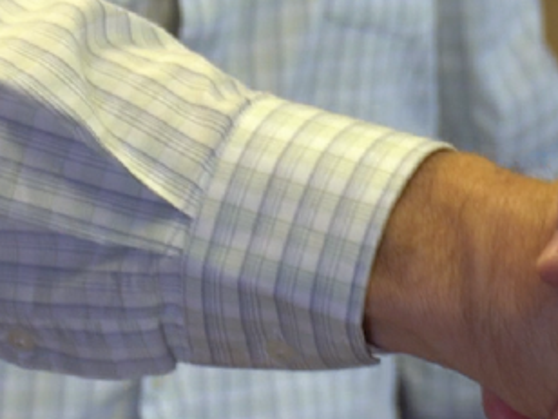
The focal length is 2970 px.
The shirt cuff at pixel [288, 238] appears at a camera distance of 1.22 metres.
